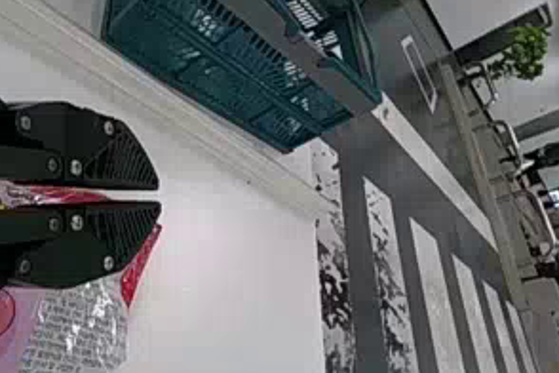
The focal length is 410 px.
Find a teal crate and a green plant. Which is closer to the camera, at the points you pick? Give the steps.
Teal crate: at (173, 29), depth: about 39.4 cm
Green plant: at (520, 65), depth: about 758.5 cm
Comparison: 39.4 < 758.5
Closer: teal crate
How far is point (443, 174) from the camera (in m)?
4.906
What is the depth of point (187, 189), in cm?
42.7
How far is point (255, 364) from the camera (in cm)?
41.3
